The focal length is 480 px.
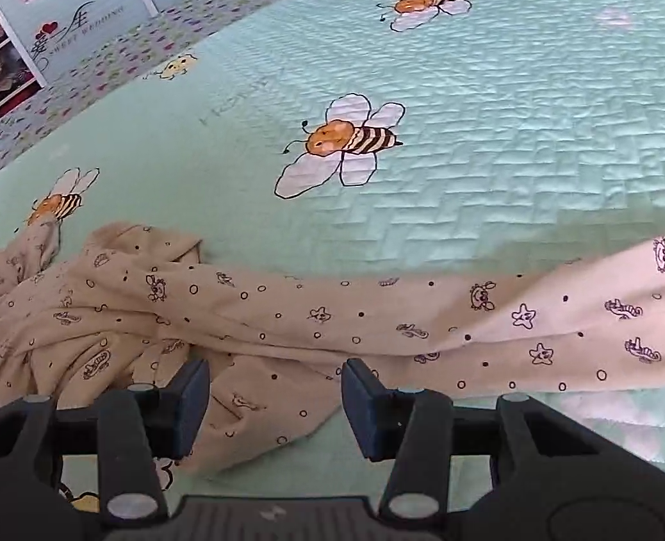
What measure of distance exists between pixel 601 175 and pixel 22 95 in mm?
2604

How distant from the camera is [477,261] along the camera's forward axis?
0.253 meters

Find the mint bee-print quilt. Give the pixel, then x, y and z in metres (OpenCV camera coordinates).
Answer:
[498, 105], at (0.135, -0.129, 0.349)

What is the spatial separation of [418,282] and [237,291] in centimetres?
9.1

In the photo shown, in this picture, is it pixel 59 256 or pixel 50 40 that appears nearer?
pixel 59 256

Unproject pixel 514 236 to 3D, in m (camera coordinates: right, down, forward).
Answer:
(0.103, -0.018, 0.255)

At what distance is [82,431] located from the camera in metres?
0.080

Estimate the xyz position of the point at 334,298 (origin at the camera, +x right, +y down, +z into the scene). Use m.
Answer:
(0.001, 0.014, 0.241)

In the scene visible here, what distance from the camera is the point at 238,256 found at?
328 mm

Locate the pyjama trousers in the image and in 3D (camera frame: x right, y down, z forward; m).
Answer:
(248, 309), at (-0.042, 0.020, 0.238)

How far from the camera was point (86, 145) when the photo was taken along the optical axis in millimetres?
639

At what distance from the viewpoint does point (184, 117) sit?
1.824ft

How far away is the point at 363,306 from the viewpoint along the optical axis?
23.5 cm

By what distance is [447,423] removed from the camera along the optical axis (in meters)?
0.085

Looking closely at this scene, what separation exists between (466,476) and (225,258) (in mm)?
225

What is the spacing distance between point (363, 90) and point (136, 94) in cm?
48.1

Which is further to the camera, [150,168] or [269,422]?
[150,168]

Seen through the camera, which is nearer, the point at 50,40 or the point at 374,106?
the point at 374,106

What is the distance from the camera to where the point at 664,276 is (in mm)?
182
